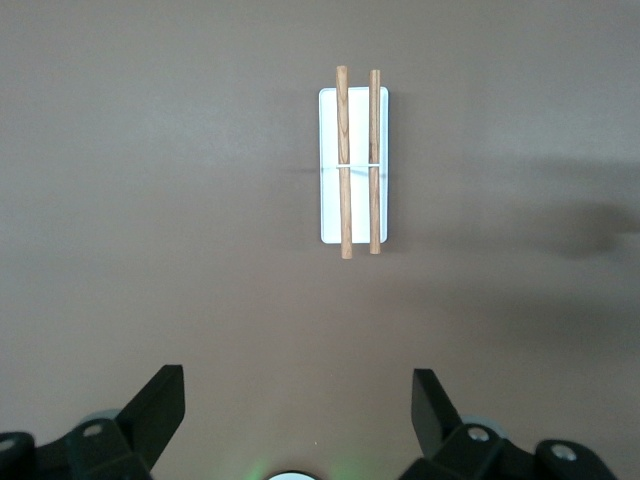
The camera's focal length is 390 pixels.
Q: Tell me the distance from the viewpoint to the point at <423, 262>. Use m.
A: 0.636 metres.
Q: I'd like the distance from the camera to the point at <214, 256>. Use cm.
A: 65.1 centimetres.
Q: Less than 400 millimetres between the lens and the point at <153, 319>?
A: Nope.
